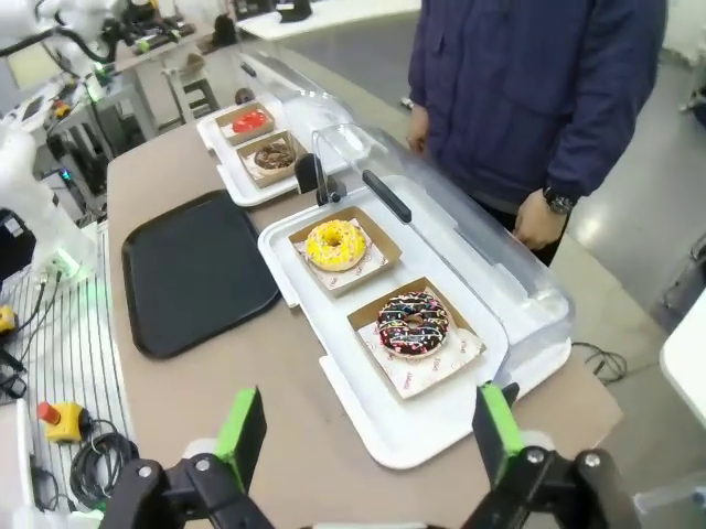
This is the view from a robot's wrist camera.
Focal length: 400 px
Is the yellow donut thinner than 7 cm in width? No
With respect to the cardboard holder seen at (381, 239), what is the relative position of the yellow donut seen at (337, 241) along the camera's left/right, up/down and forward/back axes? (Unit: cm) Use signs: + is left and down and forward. 6.9, 0.2, 1.7
